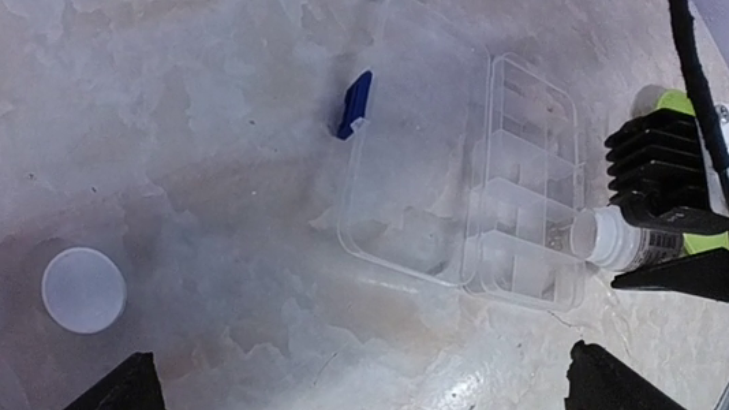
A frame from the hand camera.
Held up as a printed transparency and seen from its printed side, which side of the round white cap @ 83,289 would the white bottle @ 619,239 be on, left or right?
right
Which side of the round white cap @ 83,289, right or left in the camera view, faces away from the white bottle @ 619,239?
left
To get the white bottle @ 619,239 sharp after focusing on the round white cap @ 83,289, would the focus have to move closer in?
no
